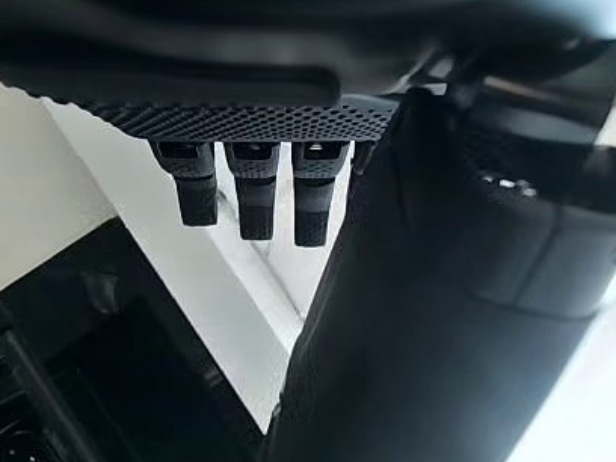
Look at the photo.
Straight-line distance, the surface at [426, 426] to the surface at [296, 400]: 2.4 cm.
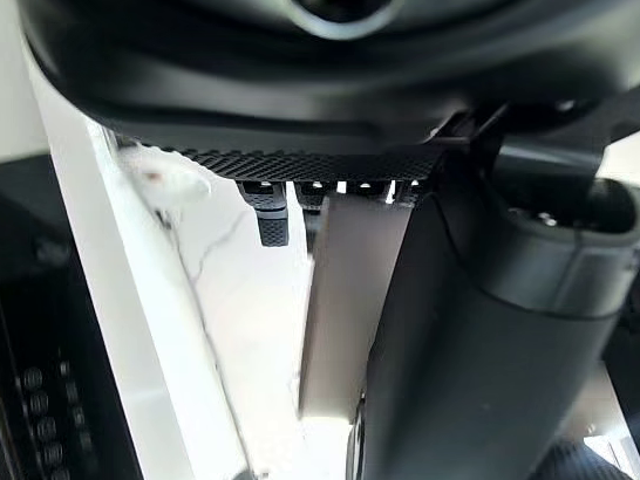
Straight-line distance, the surface at [436, 189] to the surface at [195, 274]: 91.9 cm.
